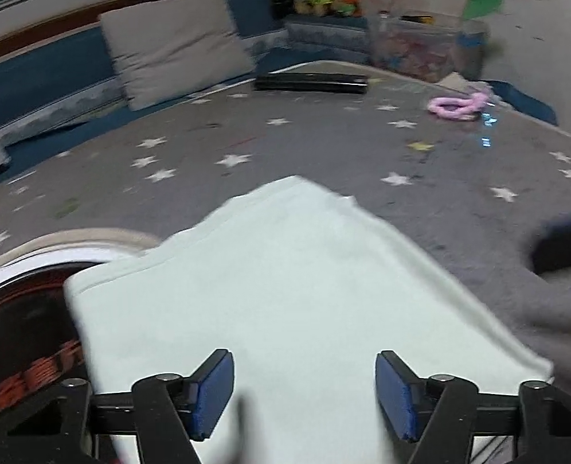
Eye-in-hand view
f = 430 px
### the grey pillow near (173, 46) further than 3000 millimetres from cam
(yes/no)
No

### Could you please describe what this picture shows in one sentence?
A black gripper with blue fingertips is in front of a pale cloth spread on a grey star-patterned surface, with a long black object, a pink ring-shaped item, a clear container and a grey cushion farther back.

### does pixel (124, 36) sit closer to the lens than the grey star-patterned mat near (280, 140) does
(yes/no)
No

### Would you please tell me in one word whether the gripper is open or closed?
Open

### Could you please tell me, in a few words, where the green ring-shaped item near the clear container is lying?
It's pink, not green; on the star-patterned surface.

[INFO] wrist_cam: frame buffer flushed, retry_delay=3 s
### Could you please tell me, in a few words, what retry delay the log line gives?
3 s

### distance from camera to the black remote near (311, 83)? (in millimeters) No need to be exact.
568 millimetres.

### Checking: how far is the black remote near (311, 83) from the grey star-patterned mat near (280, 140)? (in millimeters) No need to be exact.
Roughly 170 millimetres in a straight line.

